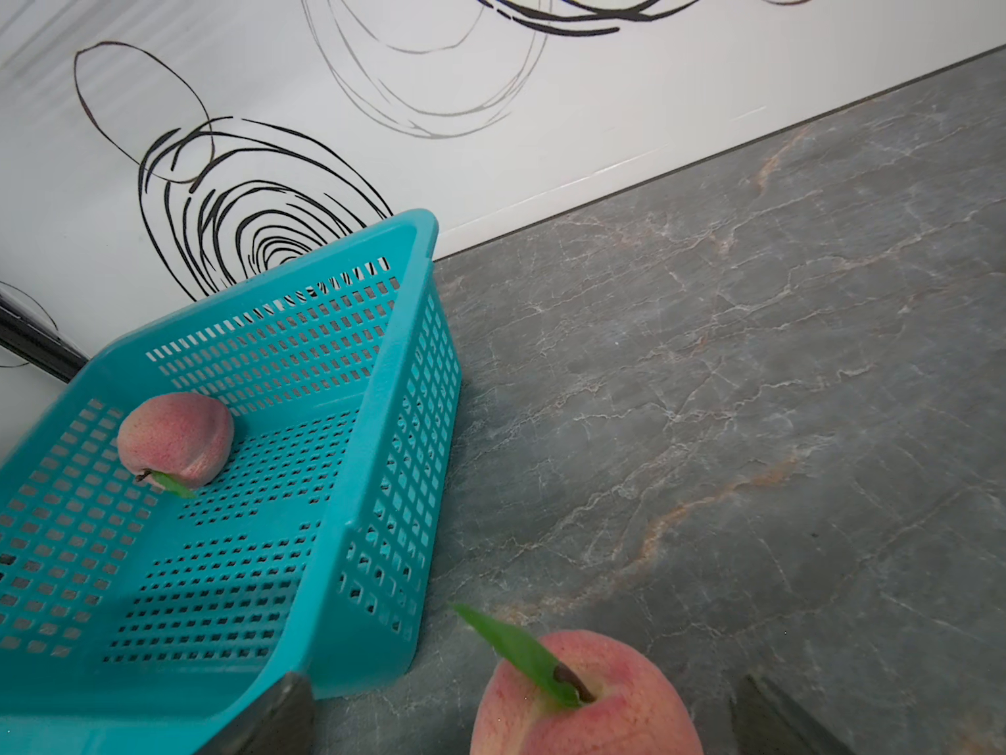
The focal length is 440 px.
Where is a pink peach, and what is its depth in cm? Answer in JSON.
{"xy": [626, 742], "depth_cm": 11.9}
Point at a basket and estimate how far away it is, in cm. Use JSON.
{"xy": [110, 610], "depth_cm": 33.2}
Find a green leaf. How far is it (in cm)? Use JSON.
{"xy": [530, 659], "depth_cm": 13.5}
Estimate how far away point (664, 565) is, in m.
0.201
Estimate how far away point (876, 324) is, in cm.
22.6
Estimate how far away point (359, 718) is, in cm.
21.7
